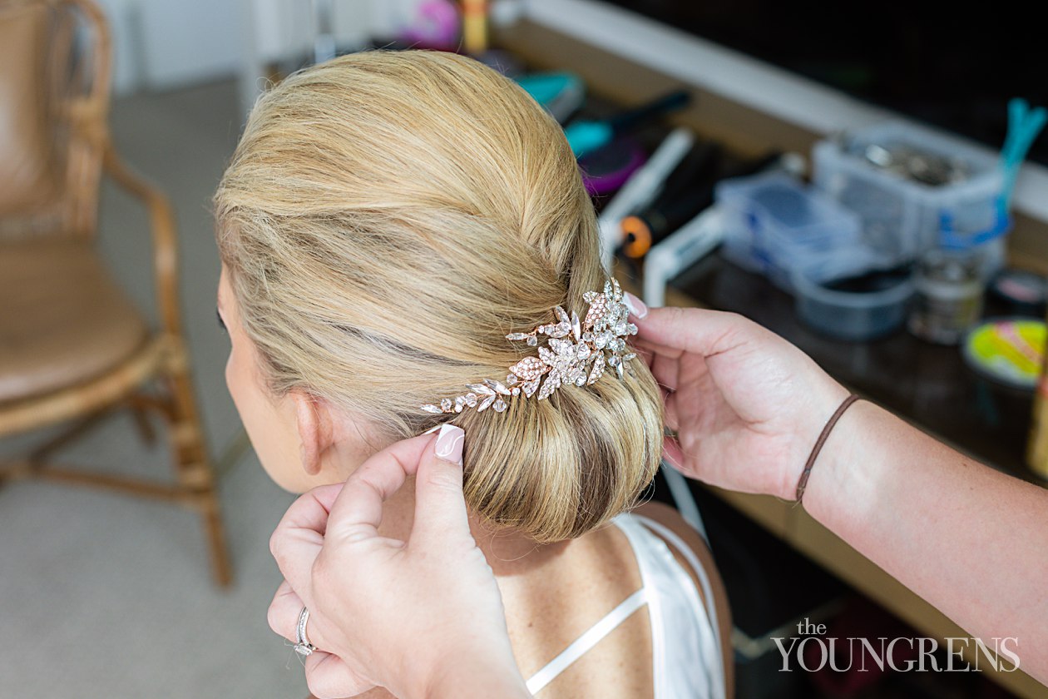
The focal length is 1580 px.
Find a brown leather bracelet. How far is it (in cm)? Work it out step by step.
Pixel: (821, 443)
Edge pixels: (795, 503), (852, 393)
Span in pixels = sqrt((852 - 795)^2 + (503 - 393)^2) = 124 px
Physical span: about 6.8 cm
Distance = focal length * physical span / span in pixels = 1580 * 6.8 / 124 = 86.6 cm
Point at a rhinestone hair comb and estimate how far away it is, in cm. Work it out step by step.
Pixel: (559, 355)
Edge pixels: (427, 412), (628, 315)
Span in pixels = sqrt((628 - 427)^2 + (412 - 315)^2) = 223 px
Physical span: about 11.0 cm
Distance = focal length * physical span / span in pixels = 1580 * 11.0 / 223 = 77.9 cm
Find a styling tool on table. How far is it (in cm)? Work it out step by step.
Pixel: (641, 189)
Edge pixels: (600, 255), (685, 129)
Span in pixels = sqrt((685 - 600)^2 + (255 - 129)^2) = 152 px
Physical span: about 12.2 cm
Distance = focal length * physical span / span in pixels = 1580 * 12.2 / 152 = 126.8 cm
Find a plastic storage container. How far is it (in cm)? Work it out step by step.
Pixel: (913, 199)
Edge pixels: (814, 161), (1010, 225)
Span in pixels = sqrt((1010 - 814)^2 + (225 - 161)^2) = 206 px
Physical span: about 15.1 cm
Distance = focal length * physical span / span in pixels = 1580 * 15.1 / 206 = 115.8 cm
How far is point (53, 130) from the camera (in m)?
1.450
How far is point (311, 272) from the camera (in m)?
0.756
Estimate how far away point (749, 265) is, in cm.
120.0
